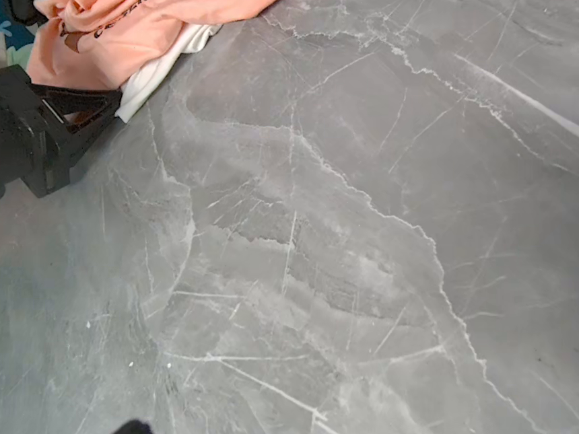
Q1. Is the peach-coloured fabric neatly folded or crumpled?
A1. Crumpled

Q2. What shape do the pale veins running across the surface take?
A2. They are thin, irregular lines, some jagged and winding and others fairly straight.

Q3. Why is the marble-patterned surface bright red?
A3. The marble-patterned surface is actually grey with pale veins, not red.

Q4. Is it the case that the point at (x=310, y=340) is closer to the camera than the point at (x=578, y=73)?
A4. no

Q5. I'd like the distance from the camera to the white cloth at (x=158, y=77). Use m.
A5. 0.437

